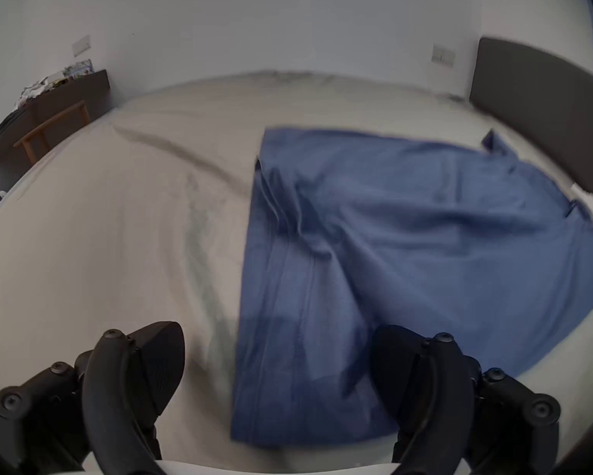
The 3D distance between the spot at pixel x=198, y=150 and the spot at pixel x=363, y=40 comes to 113 centimetres.
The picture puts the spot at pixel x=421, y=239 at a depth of 18 centimetres.
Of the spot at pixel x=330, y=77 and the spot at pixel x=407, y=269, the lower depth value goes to the spot at pixel x=407, y=269.
